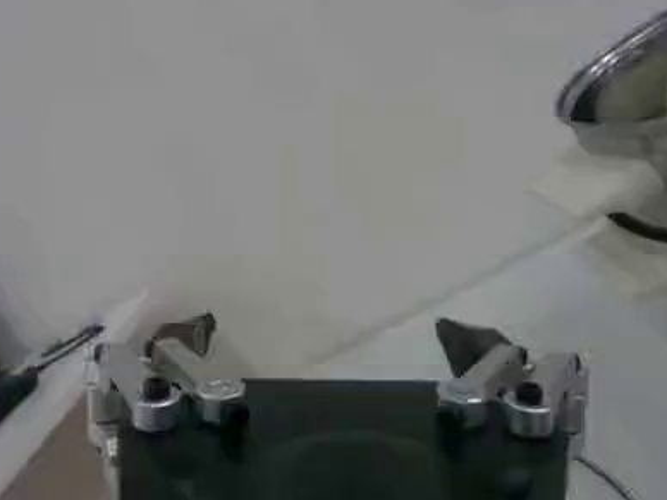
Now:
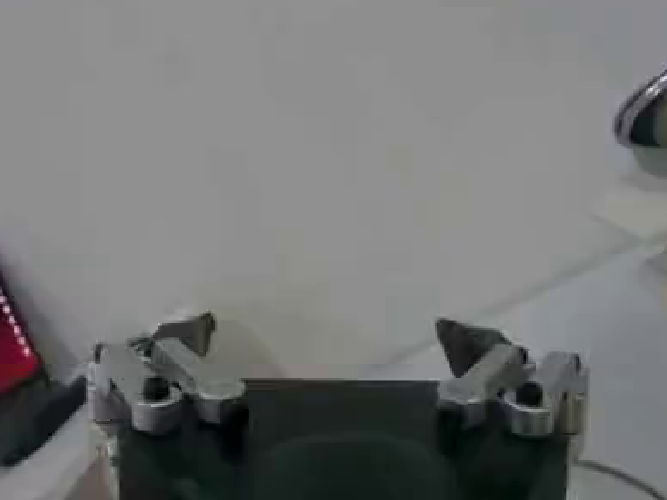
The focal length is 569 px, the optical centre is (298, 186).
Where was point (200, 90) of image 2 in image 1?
[151, 71]
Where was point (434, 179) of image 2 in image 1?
[389, 161]
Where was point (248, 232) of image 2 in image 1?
[203, 217]
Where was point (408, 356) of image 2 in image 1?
[363, 341]
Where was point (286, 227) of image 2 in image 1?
[241, 211]
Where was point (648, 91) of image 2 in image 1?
[592, 71]
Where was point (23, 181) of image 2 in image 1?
out of view
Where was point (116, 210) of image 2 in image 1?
[66, 195]
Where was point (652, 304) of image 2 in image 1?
[599, 284]
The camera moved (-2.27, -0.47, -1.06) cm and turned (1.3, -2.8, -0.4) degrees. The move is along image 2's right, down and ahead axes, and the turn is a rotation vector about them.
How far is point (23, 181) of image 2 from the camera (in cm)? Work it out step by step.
In image 1: out of view, so can't triangulate
Depth by eye ≈ 82.2 cm
